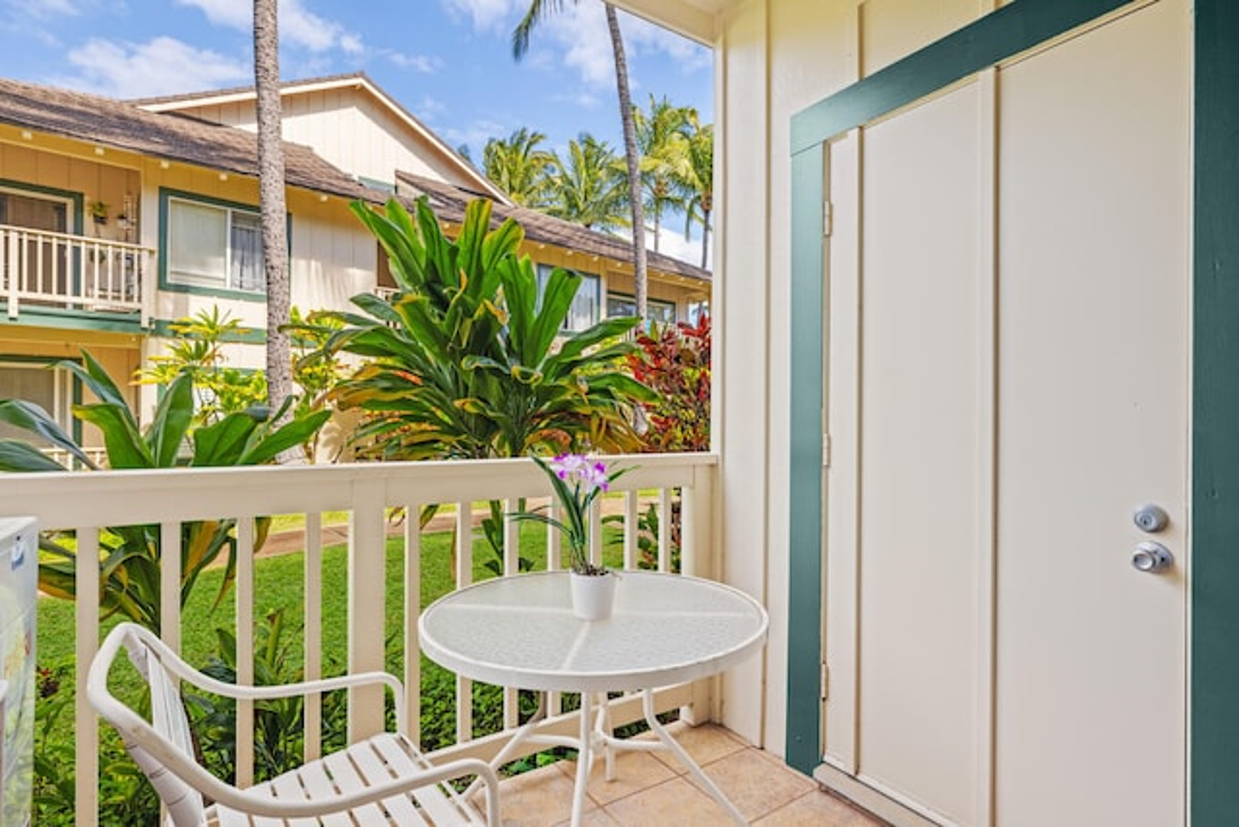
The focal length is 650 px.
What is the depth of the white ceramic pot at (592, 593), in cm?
168.2
